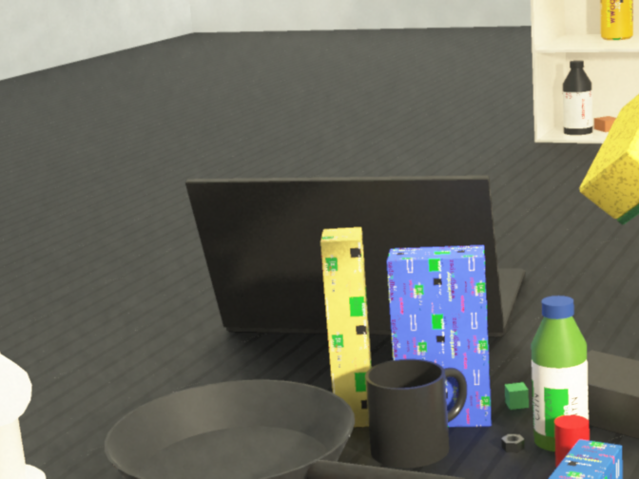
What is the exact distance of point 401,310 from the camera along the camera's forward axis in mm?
1230

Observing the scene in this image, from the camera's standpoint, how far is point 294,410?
1.279 meters

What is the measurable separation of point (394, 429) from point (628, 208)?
409 mm

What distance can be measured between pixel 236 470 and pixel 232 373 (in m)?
0.264

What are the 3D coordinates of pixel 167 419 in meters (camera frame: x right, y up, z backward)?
(-0.155, -0.185, -1.272)

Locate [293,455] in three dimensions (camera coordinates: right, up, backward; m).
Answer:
(-0.026, -0.212, -1.215)

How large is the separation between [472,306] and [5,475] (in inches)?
18.41

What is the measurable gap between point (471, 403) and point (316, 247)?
1.042ft

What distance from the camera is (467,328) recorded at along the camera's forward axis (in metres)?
1.226

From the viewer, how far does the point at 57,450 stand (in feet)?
4.211

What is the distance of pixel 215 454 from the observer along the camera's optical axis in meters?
1.232

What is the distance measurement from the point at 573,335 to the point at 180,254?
923 millimetres

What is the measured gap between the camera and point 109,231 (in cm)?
213.2

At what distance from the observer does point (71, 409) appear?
1386 mm

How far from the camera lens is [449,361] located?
4.063 feet

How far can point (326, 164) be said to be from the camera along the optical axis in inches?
99.07

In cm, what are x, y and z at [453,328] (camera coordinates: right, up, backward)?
(13.3, -8.9, -122.8)
